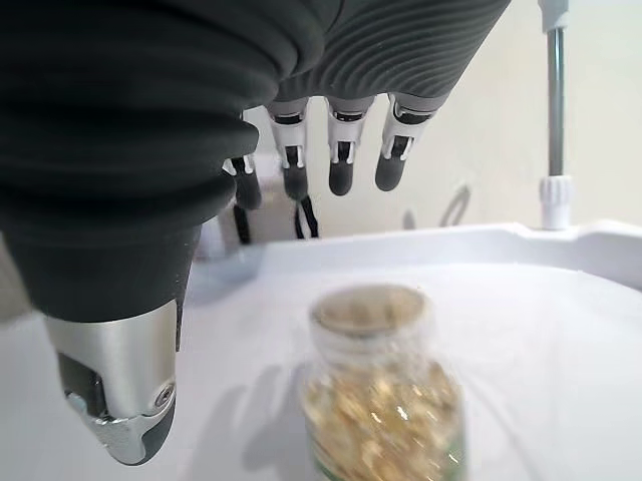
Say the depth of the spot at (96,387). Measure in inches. Approximately 2.6 in.
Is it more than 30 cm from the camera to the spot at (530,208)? Yes.
